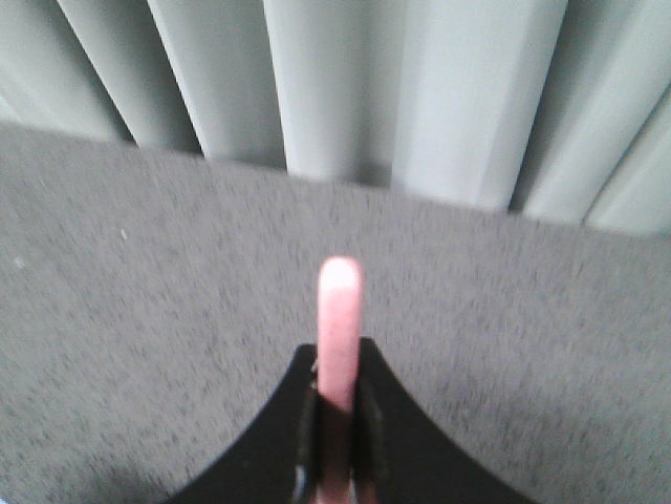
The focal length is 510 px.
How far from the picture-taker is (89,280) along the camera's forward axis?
0.388 metres

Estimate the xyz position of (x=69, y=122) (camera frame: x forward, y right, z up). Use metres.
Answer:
(0.469, -0.236, 0.106)

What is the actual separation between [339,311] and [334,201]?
13.16 inches

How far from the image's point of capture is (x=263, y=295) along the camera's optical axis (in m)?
0.372

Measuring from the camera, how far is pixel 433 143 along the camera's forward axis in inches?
15.19

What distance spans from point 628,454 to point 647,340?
3.03 inches

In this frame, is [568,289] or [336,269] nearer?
[336,269]

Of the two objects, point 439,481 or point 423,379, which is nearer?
point 439,481

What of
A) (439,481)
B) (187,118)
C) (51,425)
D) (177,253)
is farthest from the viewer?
(187,118)

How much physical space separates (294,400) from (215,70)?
360 mm

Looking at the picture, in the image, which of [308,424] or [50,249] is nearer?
[308,424]

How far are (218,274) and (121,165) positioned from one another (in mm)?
153

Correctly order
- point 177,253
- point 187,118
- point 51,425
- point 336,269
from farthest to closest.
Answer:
point 187,118
point 177,253
point 51,425
point 336,269

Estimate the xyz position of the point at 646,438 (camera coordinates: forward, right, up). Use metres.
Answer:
(0.301, 0.182, -0.115)

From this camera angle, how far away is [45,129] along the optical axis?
488 millimetres

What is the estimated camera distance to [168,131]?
1.549 feet

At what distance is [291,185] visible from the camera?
0.432 metres

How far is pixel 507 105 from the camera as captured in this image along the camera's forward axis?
32.7cm

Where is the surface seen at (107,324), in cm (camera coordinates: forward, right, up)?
(36.5, -15.7, -6.0)

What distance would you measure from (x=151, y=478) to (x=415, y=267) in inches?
8.57

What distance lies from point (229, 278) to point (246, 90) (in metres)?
0.155

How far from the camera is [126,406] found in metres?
0.329

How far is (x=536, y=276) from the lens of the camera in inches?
14.47
